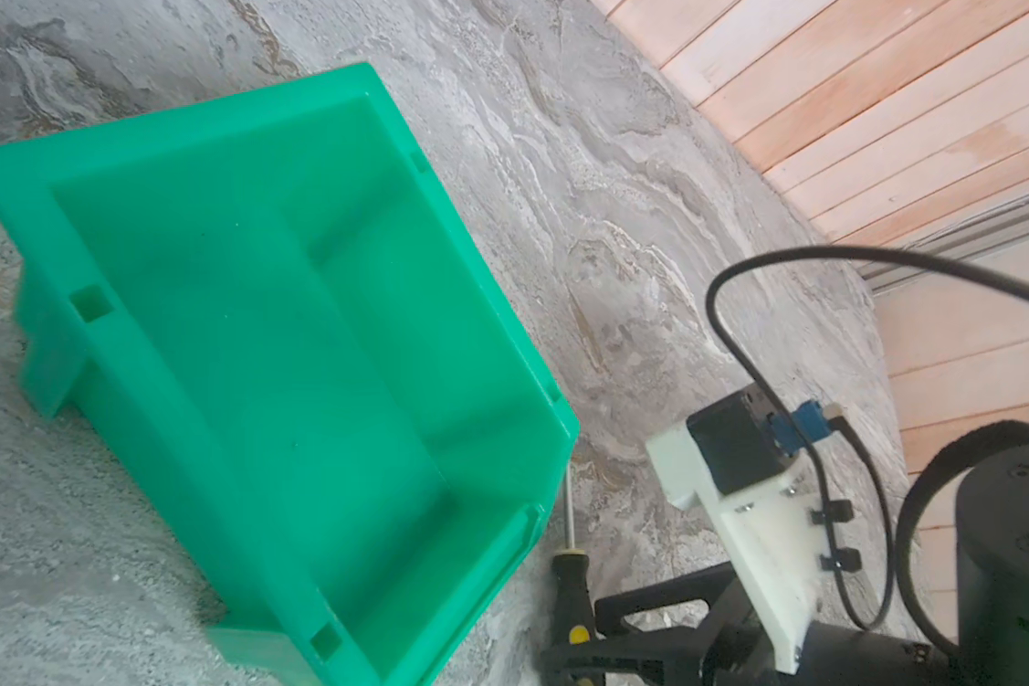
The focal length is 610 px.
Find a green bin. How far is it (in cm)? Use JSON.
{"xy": [267, 316], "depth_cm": 24.0}
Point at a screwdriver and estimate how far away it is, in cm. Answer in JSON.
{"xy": [571, 613], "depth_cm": 28.5}
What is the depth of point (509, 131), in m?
0.368
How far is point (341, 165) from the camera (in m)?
0.219
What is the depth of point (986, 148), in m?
0.670
